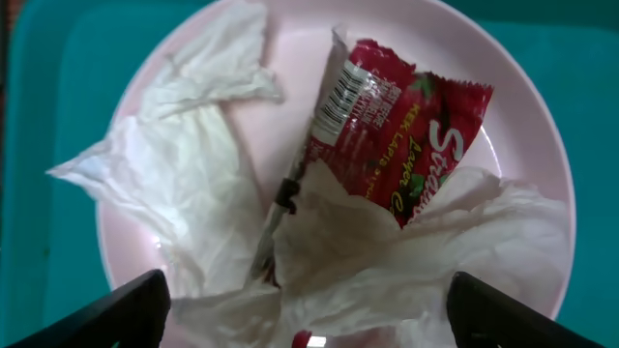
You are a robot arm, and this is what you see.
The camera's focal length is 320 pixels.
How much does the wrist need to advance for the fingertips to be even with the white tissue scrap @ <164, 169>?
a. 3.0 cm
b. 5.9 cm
b.
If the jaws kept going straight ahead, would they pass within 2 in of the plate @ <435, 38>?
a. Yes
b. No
b.
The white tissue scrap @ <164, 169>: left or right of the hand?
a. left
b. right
a.
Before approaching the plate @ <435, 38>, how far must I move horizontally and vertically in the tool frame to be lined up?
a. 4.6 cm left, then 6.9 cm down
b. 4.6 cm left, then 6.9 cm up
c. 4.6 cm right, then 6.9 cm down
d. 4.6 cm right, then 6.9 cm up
d.
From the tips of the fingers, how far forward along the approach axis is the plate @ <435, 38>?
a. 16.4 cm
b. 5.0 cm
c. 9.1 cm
b.
